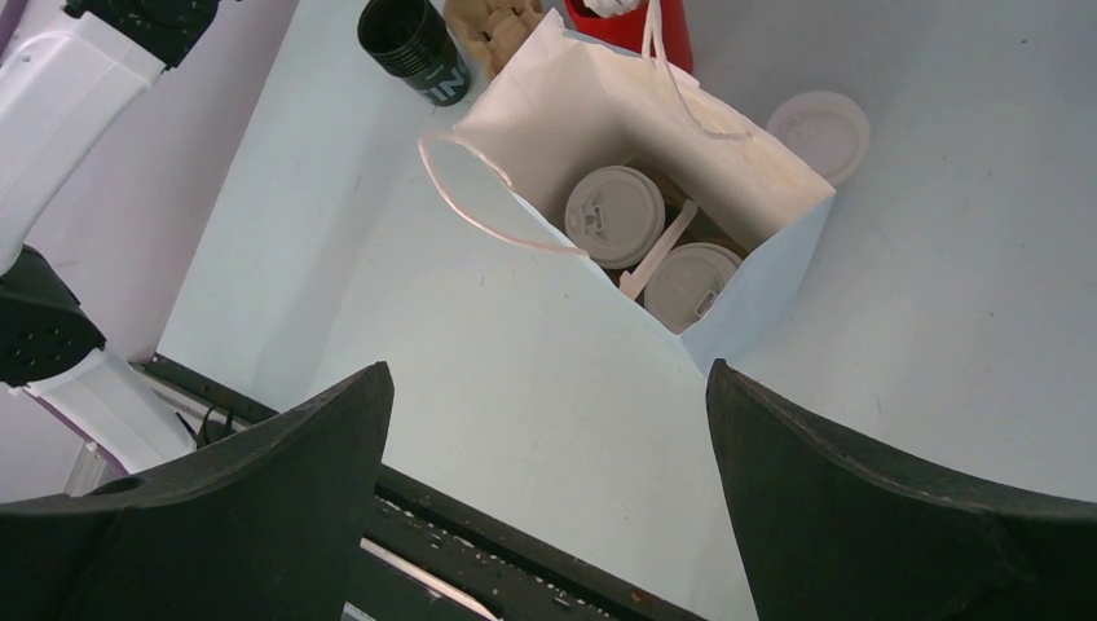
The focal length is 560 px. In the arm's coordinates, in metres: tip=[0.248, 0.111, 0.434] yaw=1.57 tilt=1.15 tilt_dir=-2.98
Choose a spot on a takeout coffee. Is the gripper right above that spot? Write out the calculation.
Takeout coffee: at (613, 215)
Spot straight below the gripper: (694, 424)
Gap right in the picture ≈ -0.049 m
Gap up in the picture ≈ 0.177 m
Picture right, in the arm's axes = (cos(yaw), sin(yaw)) = (cos(1.57), sin(1.57)) = (0.001, 1.000)
Picture up, in the arm's axes = (-sin(yaw), cos(yaw)) = (-1.000, 0.001)
Move = gap right * picture right + gap up * picture up = -0.049 * (0.001, 1.000) + 0.177 * (-1.000, 0.001) = (-0.177, -0.049) m
Goal = tip + move = (0.248, 0.111) + (-0.177, -0.049) = (0.071, 0.062) m
Length of the move = sqrt((-0.177)^2 + (-0.049)^2) = 0.184 m
Lined up (within 0.02 m)? 0.184 >= 0.02, so no
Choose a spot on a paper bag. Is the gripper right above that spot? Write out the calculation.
Paper bag: at (571, 105)
Spot straight below the gripper: (694, 424)
Gap right in the picture ≈ -0.063 m
Gap up in the picture ≈ 0.239 m
Picture right, in the arm's axes = (cos(yaw), sin(yaw)) = (cos(1.57), sin(1.57)) = (0.001, 1.000)
Picture up, in the arm's axes = (-sin(yaw), cos(yaw)) = (-1.000, 0.001)
Move = gap right * picture right + gap up * picture up = -0.063 * (0.001, 1.000) + 0.239 * (-1.000, 0.001) = (-0.239, -0.063) m
Goal = tip + move = (0.248, 0.111) + (-0.239, -0.063) = (0.009, 0.048) m
Length of the move = sqrt((-0.239)^2 + (-0.063)^2) = 0.247 m
Lined up (within 0.02 m)? 0.247 >= 0.02, so no
